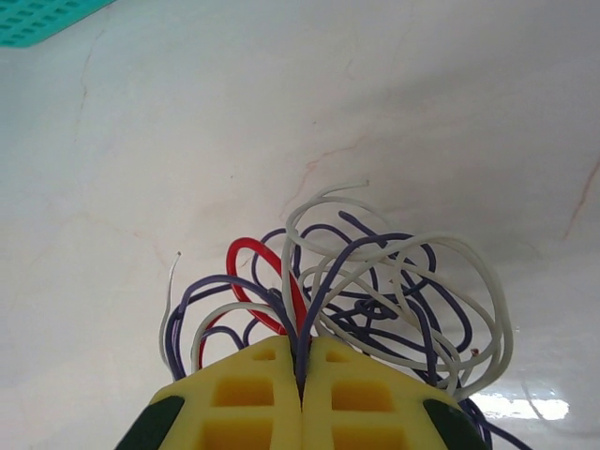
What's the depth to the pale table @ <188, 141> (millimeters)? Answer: 198 millimeters.
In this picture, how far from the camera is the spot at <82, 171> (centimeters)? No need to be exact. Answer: 24 centimeters.
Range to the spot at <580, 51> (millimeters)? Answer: 125 millimeters.
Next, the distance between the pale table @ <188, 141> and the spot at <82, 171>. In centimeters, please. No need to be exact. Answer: 9 centimeters.
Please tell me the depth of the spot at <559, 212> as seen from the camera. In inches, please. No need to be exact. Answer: 5 inches.
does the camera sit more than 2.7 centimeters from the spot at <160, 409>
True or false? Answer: True.
